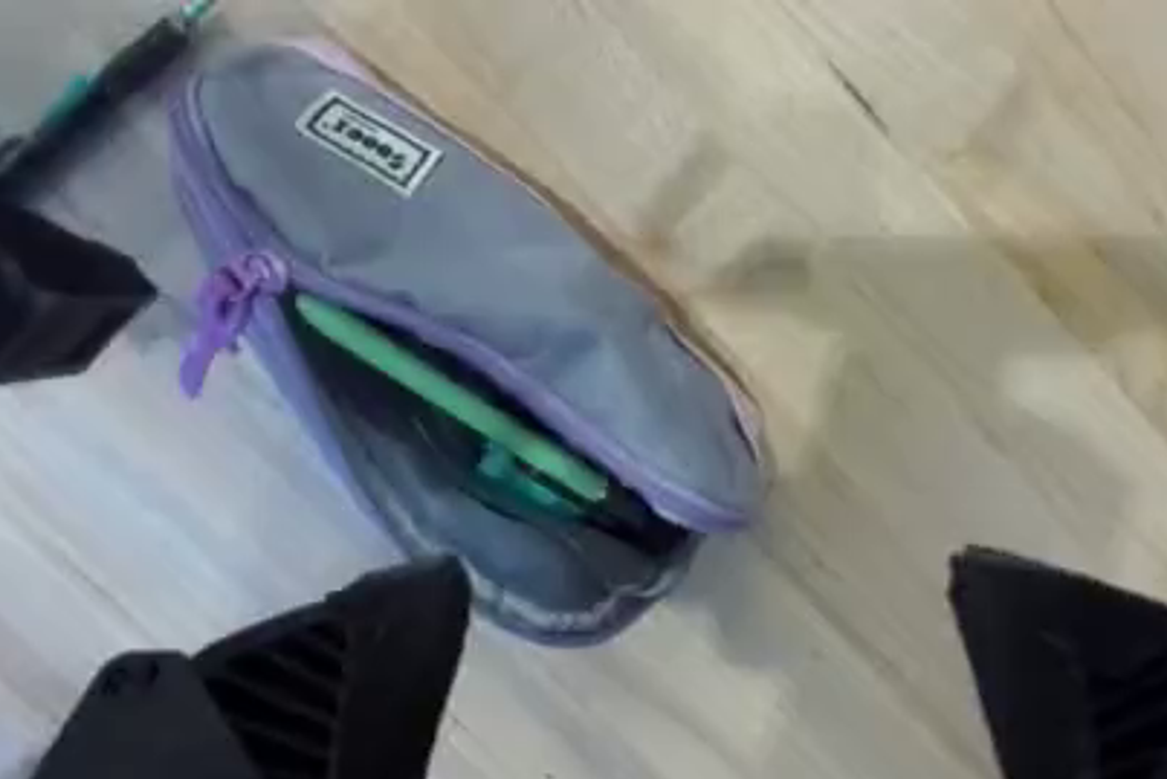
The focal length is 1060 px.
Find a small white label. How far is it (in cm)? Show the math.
Pixel: (337, 125)
Edge pixels: (312, 107), (426, 176)
Apparent span = sqrt((426 - 312)**2 + (176 - 107)**2) = 133 px
Actual span ~ 4.0 cm
Depth = focal length * actual span / apparent span = 1060 * 4.0 / 133 = 31.9 cm
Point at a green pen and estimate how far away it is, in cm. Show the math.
Pixel: (346, 331)
Edge pixels: (297, 299), (609, 498)
Apparent span = sqrt((609 - 297)**2 + (498 - 299)**2) = 370 px
Actual span ~ 11.5 cm
Depth = focal length * actual span / apparent span = 1060 * 11.5 / 370 = 32.9 cm
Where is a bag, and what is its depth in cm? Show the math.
Pixel: (357, 218)
Edge pixels: (174, 149), (698, 541)
Apparent span = sqrt((698 - 174)**2 + (541 - 149)**2) = 654 px
Actual span ~ 20.0 cm
Depth = focal length * actual span / apparent span = 1060 * 20.0 / 654 = 32.4 cm
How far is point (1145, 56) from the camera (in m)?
0.36
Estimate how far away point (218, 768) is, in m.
0.13
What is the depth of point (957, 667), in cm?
40.8
